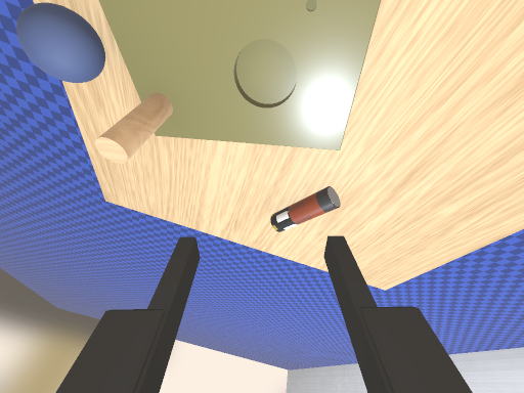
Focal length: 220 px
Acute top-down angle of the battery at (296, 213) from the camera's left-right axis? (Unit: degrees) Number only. 46
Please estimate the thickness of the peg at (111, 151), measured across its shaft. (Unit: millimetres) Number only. 18
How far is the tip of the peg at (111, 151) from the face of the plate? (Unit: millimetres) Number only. 58
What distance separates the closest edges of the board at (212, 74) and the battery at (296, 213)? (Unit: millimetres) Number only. 41
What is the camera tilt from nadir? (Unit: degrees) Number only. 48
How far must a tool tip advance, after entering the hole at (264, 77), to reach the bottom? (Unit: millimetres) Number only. 6
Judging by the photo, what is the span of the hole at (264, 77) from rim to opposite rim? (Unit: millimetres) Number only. 39
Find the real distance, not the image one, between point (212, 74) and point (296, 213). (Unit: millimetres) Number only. 134
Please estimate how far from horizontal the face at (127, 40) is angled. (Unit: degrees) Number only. 0
